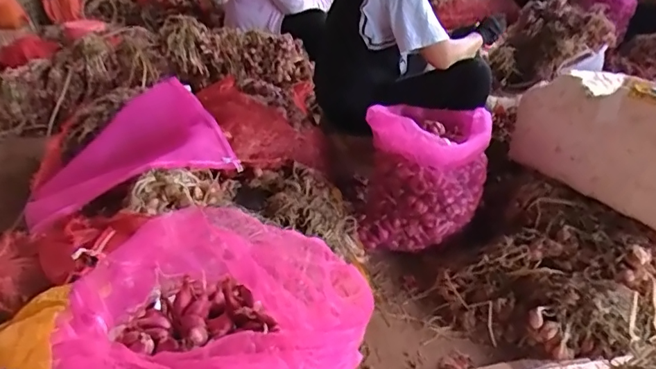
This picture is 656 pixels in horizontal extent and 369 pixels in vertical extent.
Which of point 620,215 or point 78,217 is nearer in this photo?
point 78,217

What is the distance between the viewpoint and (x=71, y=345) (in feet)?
1.508

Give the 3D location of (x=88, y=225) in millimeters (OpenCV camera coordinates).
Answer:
(-525, 89, 1108)

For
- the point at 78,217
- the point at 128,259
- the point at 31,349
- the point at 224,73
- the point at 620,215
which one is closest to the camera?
the point at 128,259

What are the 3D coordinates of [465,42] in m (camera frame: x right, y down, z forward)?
(0.407, -0.420, 1.496)

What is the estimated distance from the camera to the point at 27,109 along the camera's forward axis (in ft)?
6.209

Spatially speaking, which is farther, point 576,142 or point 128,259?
point 576,142

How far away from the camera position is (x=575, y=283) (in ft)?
3.630

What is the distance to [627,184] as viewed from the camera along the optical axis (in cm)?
121.8

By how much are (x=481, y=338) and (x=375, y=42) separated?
908 millimetres

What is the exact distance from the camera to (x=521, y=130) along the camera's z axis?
57.32 inches

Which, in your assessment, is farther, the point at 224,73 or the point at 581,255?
the point at 224,73

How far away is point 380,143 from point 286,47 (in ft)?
3.586

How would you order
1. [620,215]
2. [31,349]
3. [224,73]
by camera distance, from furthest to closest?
1. [224,73]
2. [620,215]
3. [31,349]

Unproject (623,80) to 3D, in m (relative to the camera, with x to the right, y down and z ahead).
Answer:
(0.928, -0.327, 1.586)

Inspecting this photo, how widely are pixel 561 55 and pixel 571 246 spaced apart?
2.645 feet

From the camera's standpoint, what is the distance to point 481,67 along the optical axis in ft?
4.849

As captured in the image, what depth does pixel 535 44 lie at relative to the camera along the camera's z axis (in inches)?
70.17

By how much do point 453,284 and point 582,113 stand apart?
21.52 inches

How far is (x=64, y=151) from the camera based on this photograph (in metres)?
1.487

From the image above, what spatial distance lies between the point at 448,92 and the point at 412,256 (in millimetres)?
576

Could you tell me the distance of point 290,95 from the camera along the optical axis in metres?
1.886

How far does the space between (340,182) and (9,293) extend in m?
1.015
